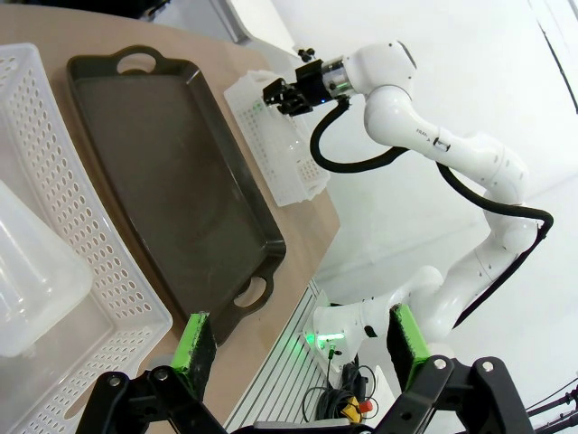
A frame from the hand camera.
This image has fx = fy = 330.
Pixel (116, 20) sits 402 mm from the camera.
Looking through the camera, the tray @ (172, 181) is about 427 mm away.
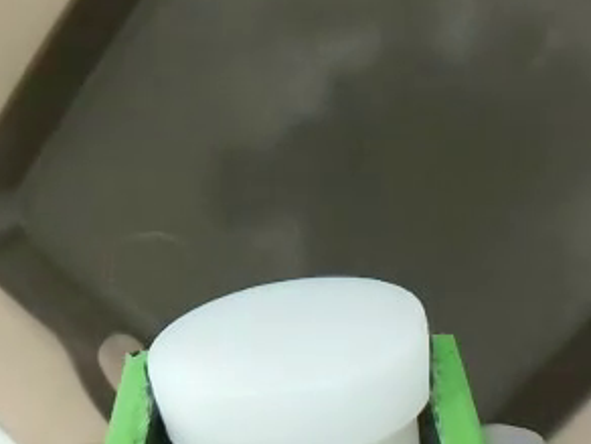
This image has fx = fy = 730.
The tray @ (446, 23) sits 300 mm from the camera.
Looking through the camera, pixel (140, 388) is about 135 mm away.
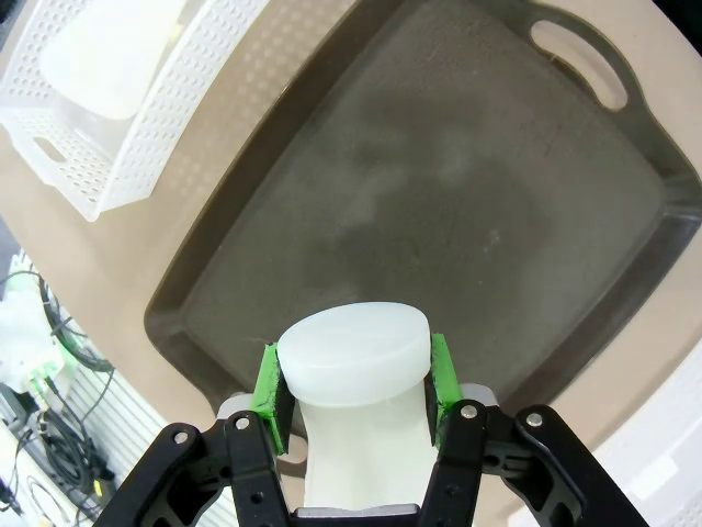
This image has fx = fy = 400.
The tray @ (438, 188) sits 264 mm from the camera.
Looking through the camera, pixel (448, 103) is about 249 mm away.
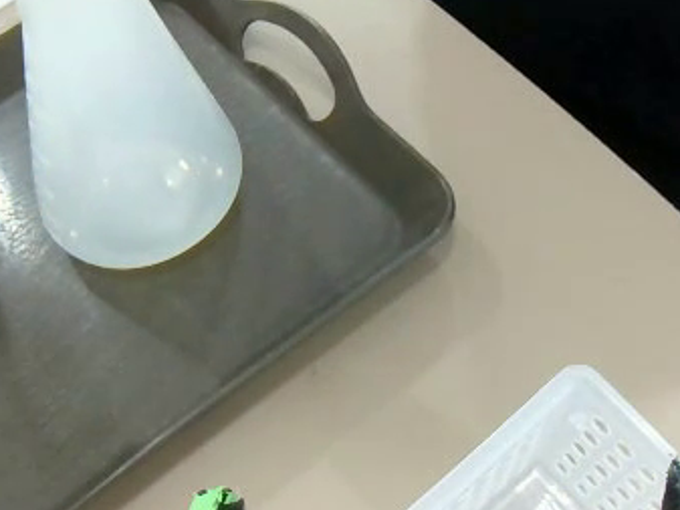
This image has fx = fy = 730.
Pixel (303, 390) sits 317 mm from the camera.
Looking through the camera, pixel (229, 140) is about 345 mm away.
